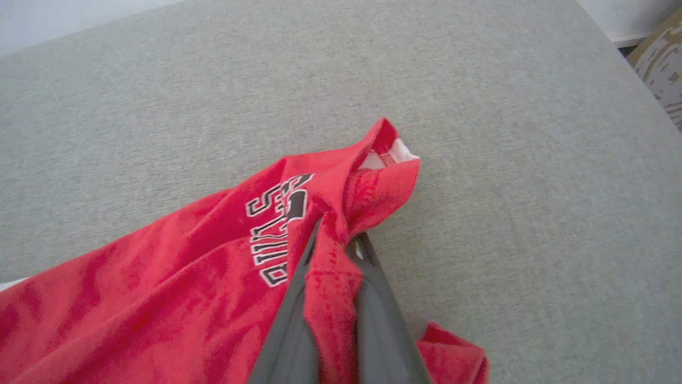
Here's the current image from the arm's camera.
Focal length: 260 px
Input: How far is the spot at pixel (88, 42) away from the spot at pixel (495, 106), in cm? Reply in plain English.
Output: The direct distance between the spot at pixel (88, 42) and the spot at pixel (495, 106) works out to 37.2 cm.
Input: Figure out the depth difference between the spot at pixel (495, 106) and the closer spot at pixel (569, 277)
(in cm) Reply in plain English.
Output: How much farther the spot at pixel (495, 106) is than the spot at pixel (569, 277) from the camera: 4.1 cm.
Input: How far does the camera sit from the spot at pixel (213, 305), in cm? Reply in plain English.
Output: In this image, the depth of the spot at pixel (213, 305) is roughly 12.6 cm.
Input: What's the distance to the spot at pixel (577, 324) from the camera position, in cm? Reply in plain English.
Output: From the viewpoint of this photo, the spot at pixel (577, 324) is 13.2 cm away.
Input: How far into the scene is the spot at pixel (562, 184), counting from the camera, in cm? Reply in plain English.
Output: The picture puts the spot at pixel (562, 184) at a depth of 15.6 cm.
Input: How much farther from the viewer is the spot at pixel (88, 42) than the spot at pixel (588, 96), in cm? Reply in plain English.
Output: With the spot at pixel (588, 96) set to zero depth, the spot at pixel (88, 42) sits at 6.7 cm.
